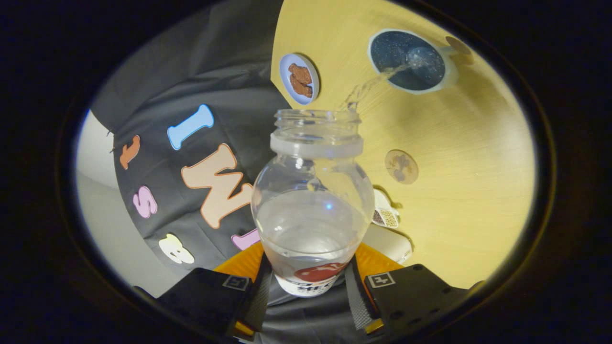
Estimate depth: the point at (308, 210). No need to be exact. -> 3 in, roughly.
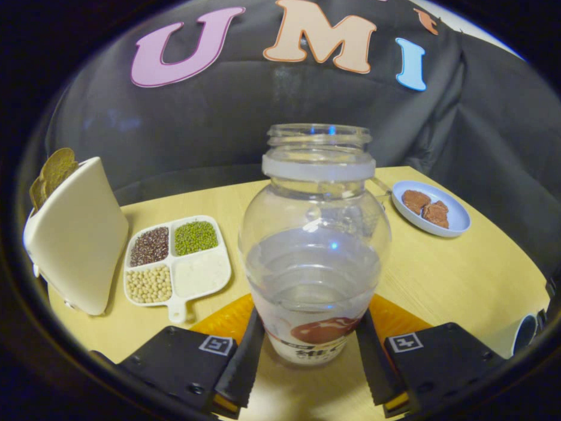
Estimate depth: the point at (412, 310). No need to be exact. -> 6 in, roughly.
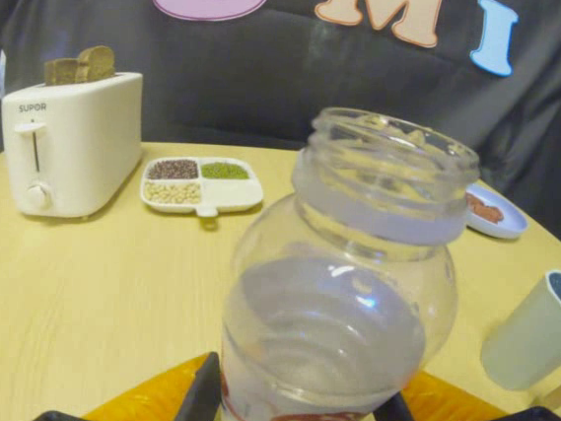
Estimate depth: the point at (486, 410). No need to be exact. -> 3 in, roughly.
